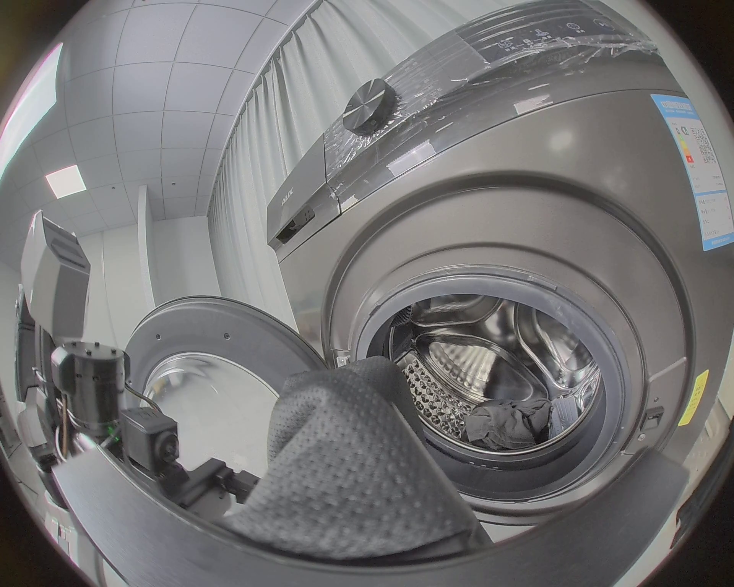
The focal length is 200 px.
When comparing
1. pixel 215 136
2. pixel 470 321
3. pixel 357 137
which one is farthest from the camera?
pixel 215 136

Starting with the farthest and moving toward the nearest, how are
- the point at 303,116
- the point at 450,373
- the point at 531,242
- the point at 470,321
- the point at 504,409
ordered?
the point at 303,116 → the point at 450,373 → the point at 470,321 → the point at 504,409 → the point at 531,242

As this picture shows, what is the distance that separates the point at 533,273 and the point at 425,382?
1.515ft

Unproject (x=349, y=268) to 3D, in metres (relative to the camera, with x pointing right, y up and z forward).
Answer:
(-0.022, 0.031, 0.242)

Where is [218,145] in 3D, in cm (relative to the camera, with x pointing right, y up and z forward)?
(-192.1, 193.6, 180.5)

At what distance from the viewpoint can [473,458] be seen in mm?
244

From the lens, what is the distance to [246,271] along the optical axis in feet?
6.105

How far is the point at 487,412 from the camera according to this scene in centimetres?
30.9

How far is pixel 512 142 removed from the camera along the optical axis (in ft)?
0.305

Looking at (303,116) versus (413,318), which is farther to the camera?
(303,116)

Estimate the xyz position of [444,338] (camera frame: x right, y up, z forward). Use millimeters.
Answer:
(203, -115, 493)

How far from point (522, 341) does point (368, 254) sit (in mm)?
380

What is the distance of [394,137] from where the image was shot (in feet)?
0.468

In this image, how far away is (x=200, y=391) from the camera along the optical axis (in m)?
0.240

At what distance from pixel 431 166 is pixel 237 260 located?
247.7cm

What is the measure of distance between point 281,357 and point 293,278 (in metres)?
0.135

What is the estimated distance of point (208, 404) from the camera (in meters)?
0.239

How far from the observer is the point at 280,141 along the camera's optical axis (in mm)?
1084

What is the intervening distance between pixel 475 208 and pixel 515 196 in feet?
0.100

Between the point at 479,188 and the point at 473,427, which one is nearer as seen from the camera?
the point at 479,188

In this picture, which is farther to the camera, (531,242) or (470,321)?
(470,321)

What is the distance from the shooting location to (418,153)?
13.8cm

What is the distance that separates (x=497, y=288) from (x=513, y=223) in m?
0.049
